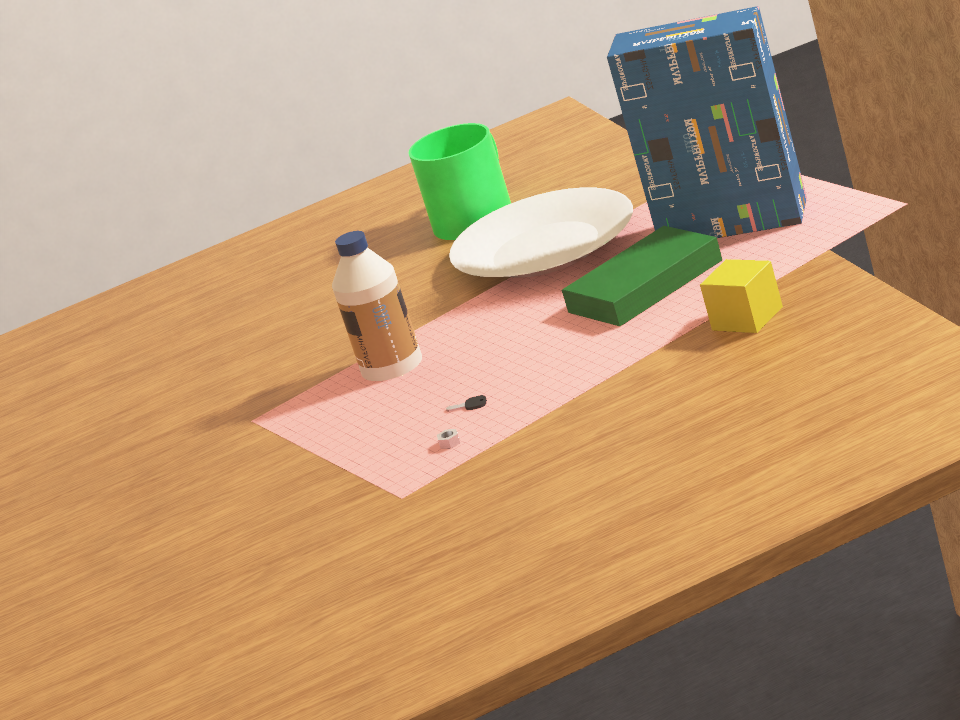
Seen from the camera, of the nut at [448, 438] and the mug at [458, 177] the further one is the mug.
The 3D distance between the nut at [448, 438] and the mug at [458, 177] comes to 0.48 m.
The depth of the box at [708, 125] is 2.78 m.
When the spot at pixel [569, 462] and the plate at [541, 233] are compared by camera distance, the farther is the plate at [541, 233].
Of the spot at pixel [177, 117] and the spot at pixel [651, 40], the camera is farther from the spot at pixel [177, 117].
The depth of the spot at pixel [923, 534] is 4.00 m.
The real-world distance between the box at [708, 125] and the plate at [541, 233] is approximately 0.27 m.
